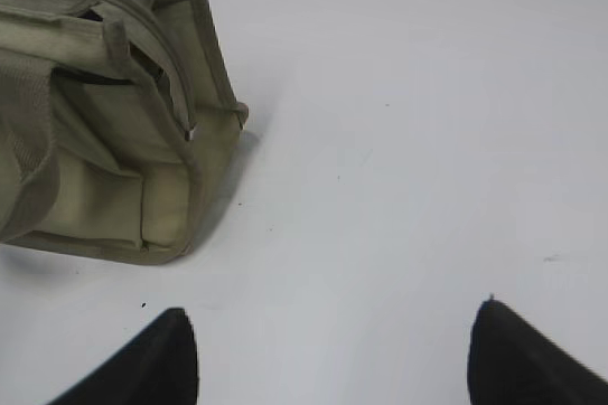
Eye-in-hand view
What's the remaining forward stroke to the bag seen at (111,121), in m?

0.172 m

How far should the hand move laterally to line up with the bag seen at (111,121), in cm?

left by 10.5 cm

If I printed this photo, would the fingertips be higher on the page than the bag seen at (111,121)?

no

